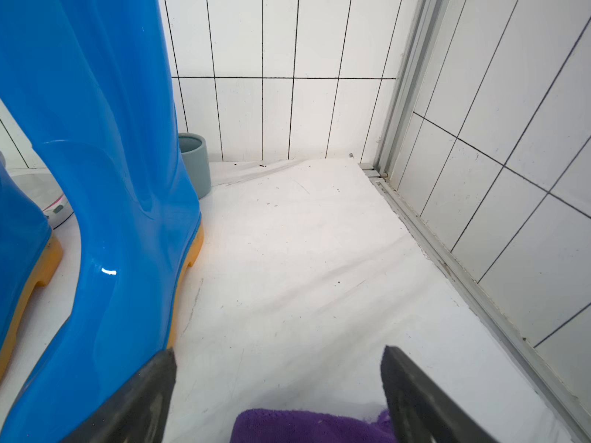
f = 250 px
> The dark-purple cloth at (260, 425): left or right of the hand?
left
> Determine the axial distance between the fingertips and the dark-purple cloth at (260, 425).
approx. 0.023 m
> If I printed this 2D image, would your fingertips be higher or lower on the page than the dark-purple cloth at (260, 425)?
higher
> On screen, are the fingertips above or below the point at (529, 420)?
above
